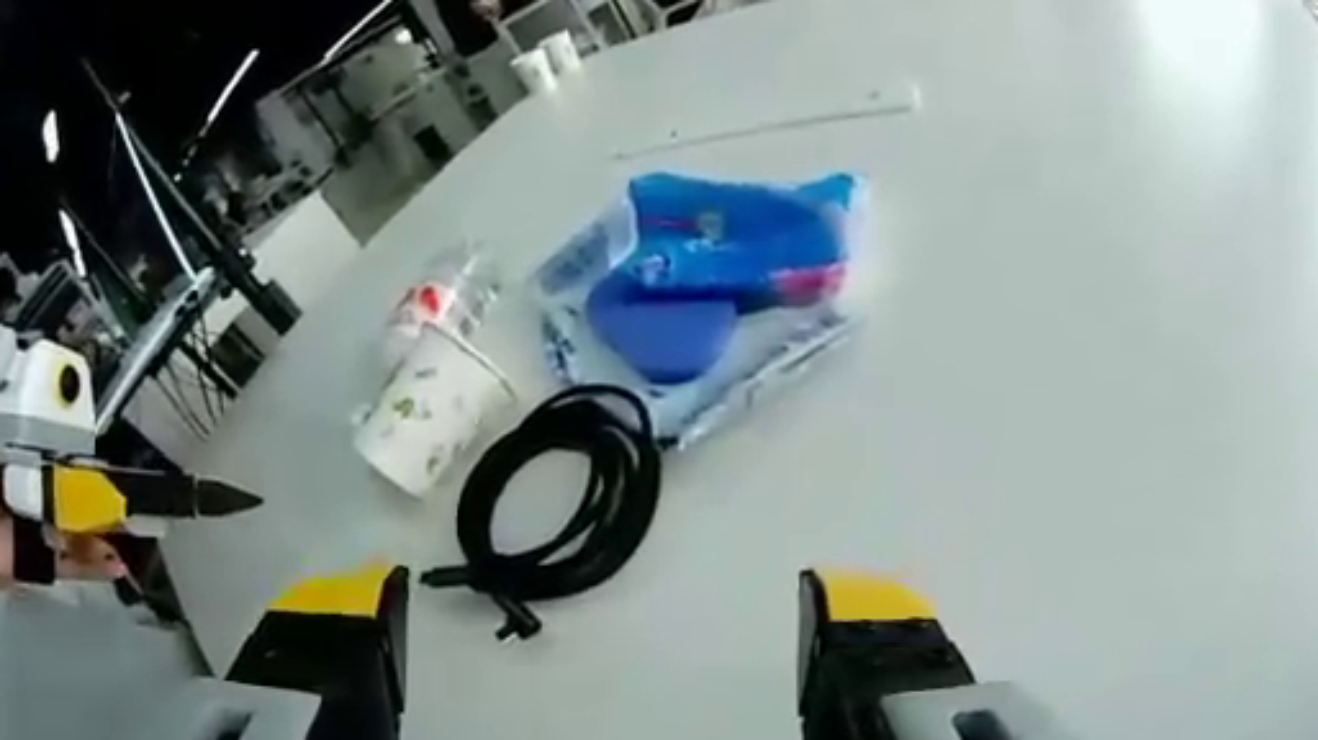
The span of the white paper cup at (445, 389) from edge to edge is 5.7 cm.
